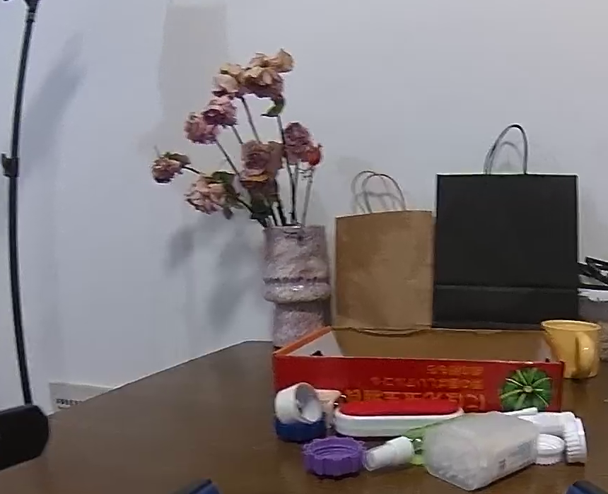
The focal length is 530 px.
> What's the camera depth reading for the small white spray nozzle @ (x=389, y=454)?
41.1 centimetres
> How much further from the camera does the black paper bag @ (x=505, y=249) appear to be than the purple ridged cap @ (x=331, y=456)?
44.4 centimetres
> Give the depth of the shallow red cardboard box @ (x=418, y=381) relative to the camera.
54.0 centimetres
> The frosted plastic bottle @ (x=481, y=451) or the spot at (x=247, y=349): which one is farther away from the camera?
the spot at (x=247, y=349)
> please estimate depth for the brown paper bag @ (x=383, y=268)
98.7 centimetres
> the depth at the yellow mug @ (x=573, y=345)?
67.5 centimetres
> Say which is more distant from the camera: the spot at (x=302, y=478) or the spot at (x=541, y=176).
the spot at (x=541, y=176)
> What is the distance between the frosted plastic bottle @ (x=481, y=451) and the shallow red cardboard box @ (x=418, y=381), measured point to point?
17.3 centimetres
